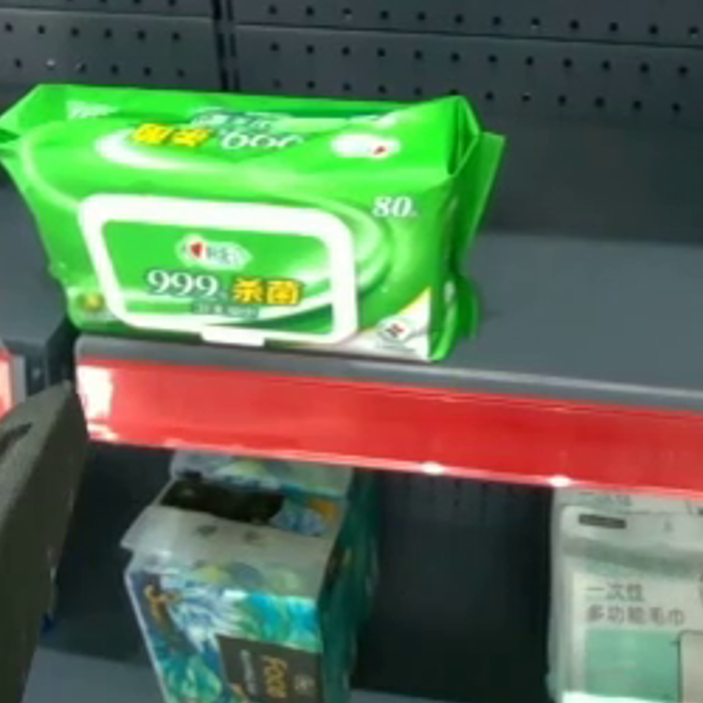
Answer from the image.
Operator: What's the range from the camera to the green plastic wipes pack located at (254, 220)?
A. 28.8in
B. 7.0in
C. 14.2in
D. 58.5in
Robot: C
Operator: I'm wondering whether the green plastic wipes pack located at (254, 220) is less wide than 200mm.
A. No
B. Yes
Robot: B
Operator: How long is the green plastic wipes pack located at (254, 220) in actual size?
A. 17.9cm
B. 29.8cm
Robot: A
